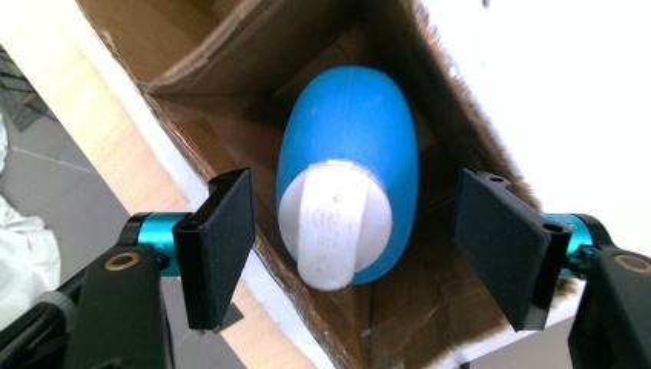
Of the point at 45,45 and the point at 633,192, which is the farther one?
the point at 45,45

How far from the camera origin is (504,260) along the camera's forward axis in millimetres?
82

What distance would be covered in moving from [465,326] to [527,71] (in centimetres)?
20.5

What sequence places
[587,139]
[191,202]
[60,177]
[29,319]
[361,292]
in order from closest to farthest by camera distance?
[29,319], [361,292], [587,139], [191,202], [60,177]

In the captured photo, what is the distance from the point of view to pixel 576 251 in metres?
0.076

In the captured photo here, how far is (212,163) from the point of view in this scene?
0.136 meters

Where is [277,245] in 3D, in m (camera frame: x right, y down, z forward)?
(-0.020, 0.025, 0.139)

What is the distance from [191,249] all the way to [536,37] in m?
0.281

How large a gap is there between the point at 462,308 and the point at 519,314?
79 millimetres

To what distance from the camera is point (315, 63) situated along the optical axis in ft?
0.874

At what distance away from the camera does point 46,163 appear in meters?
1.233

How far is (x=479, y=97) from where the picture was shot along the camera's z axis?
0.259 m

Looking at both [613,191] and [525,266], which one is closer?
[525,266]

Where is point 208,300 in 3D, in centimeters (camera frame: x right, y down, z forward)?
(-2.7, 2.6, 7.5)

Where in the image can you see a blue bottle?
(349, 154)

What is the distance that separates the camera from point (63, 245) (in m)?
1.296

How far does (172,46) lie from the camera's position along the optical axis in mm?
172

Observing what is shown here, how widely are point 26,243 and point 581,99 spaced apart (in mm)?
1729
